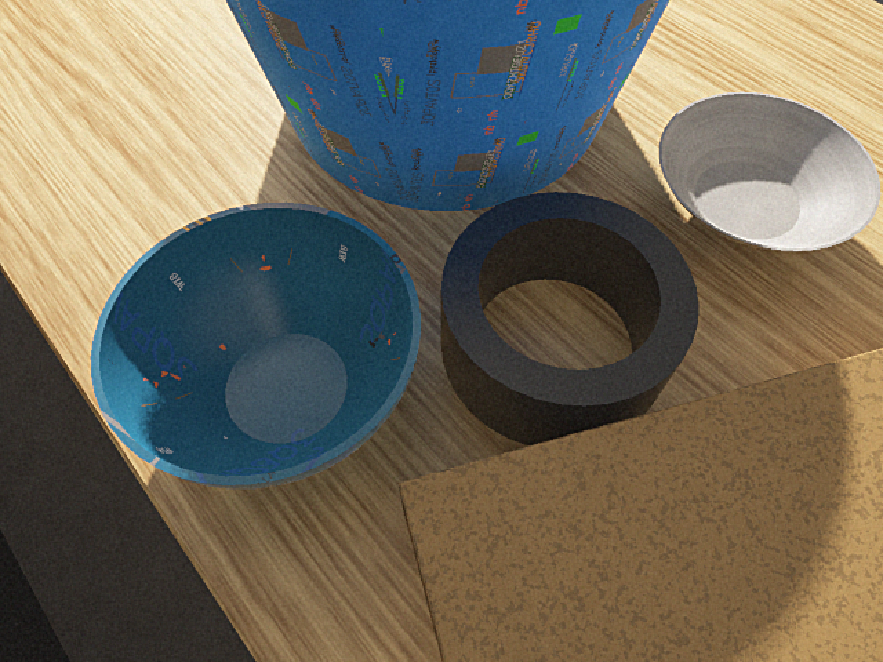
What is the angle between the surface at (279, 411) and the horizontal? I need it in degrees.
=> 0
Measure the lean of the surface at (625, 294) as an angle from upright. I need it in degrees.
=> 0
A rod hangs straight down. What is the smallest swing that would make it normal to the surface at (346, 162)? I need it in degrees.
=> 79
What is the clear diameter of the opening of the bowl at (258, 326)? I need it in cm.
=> 12.0
